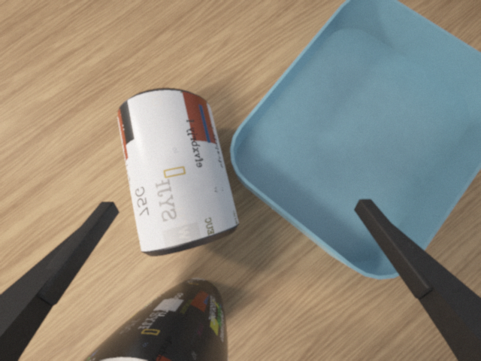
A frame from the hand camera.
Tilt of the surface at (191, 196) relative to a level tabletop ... 23 deg
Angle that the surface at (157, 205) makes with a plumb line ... 79 deg
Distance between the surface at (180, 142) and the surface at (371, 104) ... 19.7 cm
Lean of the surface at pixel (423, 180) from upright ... 90 deg
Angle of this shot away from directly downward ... 7 deg
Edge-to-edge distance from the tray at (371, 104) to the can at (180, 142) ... 0.6 cm
